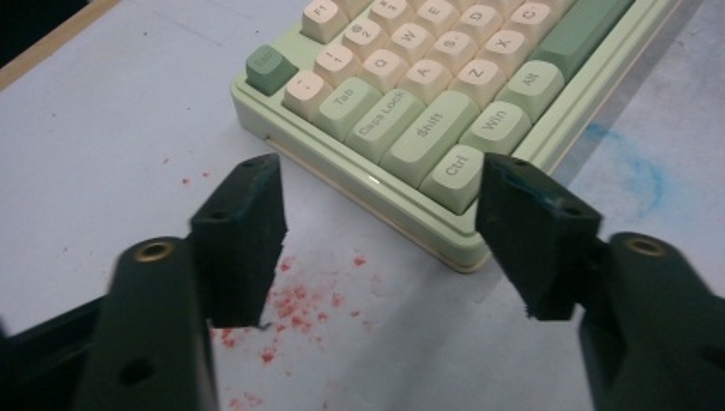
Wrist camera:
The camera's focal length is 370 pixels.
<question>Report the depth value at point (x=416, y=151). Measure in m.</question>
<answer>0.133 m.</answer>
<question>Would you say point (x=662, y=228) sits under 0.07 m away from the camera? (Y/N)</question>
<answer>N.</answer>
